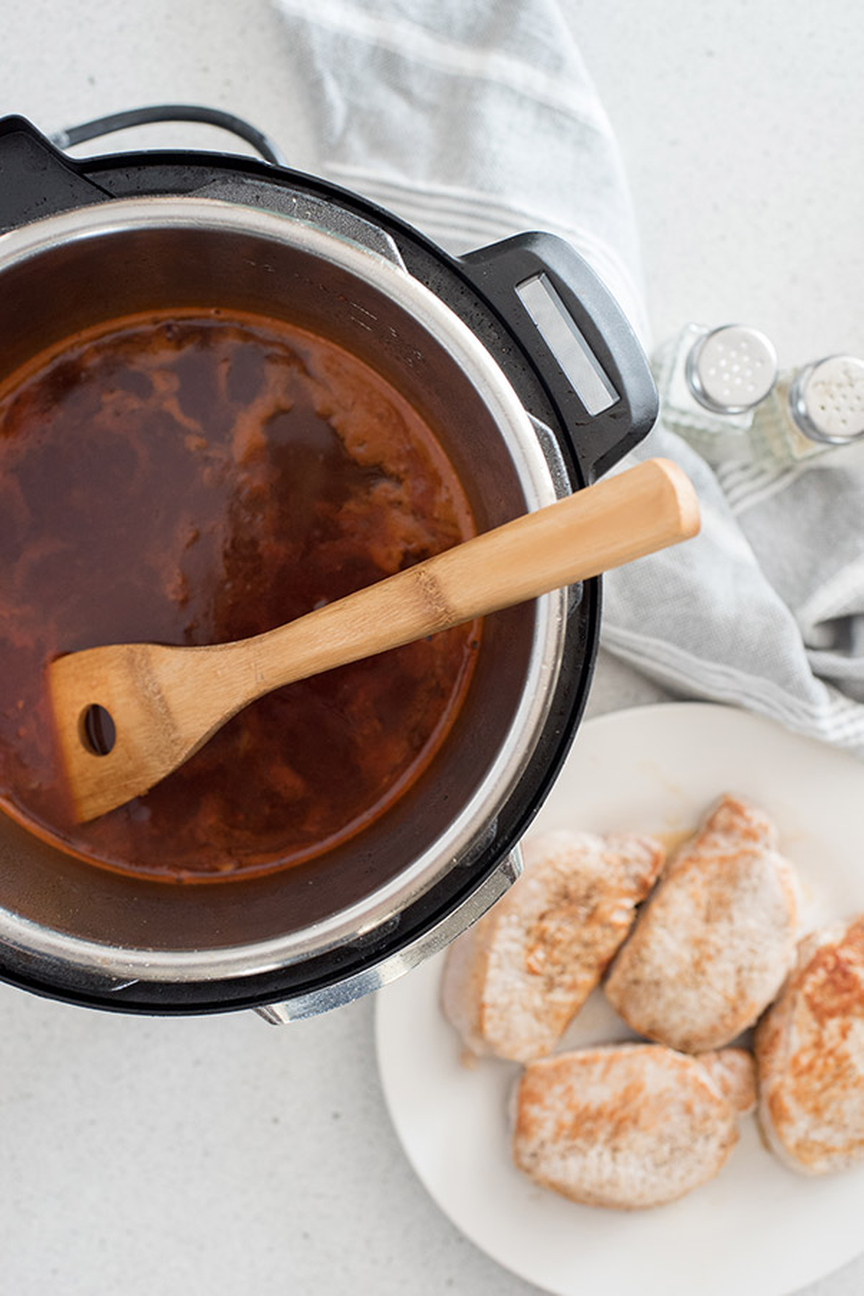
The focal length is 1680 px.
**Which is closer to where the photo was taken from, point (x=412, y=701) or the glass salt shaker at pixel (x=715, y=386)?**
Point (x=412, y=701).

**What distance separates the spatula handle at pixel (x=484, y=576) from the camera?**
19.7 inches.

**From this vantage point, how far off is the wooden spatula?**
21.2 inches.

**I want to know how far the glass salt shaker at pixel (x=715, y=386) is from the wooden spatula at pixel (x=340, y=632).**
9.9 inches.

